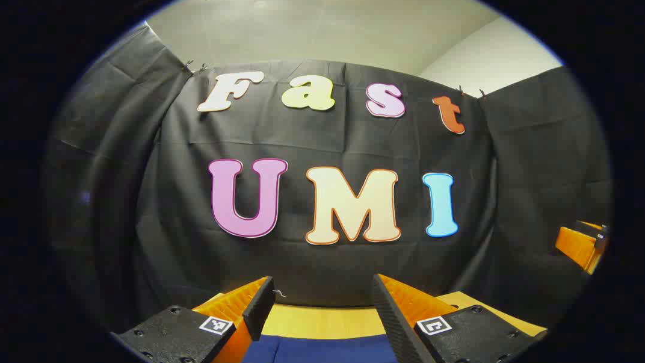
- i need the depth for the spot at pixel (264, 174)
Report lengths in mm. Number only.
= 658
- Find the distance between the spot at pixel (455, 223) and the camera. Report lengths in mm. Number only.
= 626
- What's the z-distance of the spot at pixel (250, 179) from the camera? Report lengths in mm. Number only.
= 660
- depth check: the spot at pixel (434, 73) vs the spot at pixel (477, 247), which is farther
= spot at pixel (434, 73)
- Could you estimate how far the spot at pixel (476, 154) is from the camera? Report lengths in mm. Number only.
= 668
- Has the spot at pixel (451, 212) got more than 300 millimeters of space between it and the camera?
= Yes.
- Measure how far the spot at pixel (250, 179) and the spot at pixel (455, 223) are from each other. Report lengths in mm. Number only.
= 822
